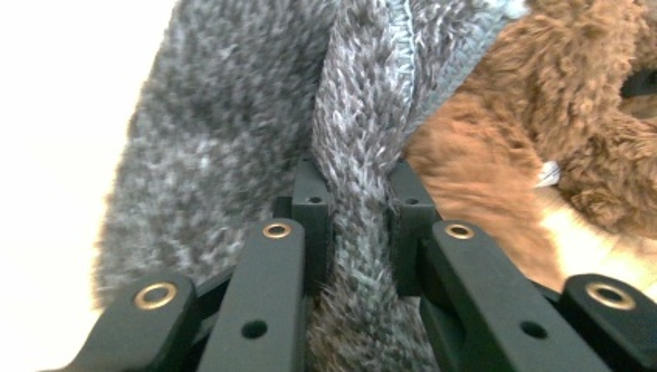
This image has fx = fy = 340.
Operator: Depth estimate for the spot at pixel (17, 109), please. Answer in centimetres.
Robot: about 19.0 cm
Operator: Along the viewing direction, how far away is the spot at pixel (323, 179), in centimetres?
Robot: about 9.6 cm
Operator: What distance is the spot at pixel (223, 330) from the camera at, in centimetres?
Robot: about 5.1 cm
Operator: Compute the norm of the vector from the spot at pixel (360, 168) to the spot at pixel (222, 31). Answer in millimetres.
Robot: about 65 mm
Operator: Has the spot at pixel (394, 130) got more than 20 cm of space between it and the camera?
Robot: no
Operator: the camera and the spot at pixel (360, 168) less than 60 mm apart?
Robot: no
